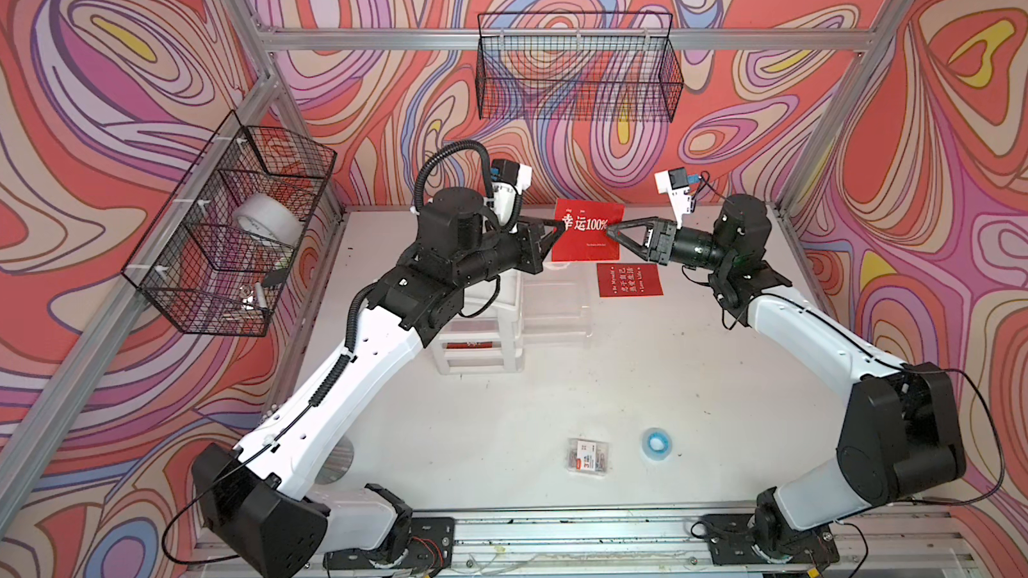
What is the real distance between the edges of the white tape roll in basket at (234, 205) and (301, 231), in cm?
11.7
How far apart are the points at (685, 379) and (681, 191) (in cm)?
41.0
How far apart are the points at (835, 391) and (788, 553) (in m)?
0.34
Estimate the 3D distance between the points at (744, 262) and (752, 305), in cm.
7.5
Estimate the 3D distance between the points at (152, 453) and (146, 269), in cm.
27.2
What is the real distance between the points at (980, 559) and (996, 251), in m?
0.48
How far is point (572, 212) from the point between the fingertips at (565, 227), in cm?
2.6
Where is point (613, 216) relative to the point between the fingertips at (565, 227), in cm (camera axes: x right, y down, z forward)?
8.2, -2.3, 7.6
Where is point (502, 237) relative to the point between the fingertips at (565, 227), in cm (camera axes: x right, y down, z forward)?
-8.5, 1.7, -8.3
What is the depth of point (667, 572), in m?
0.73
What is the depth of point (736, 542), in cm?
74.5
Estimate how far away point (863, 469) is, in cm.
46.6
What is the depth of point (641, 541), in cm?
76.3
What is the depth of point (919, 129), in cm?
82.3
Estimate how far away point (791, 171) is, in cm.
119.2
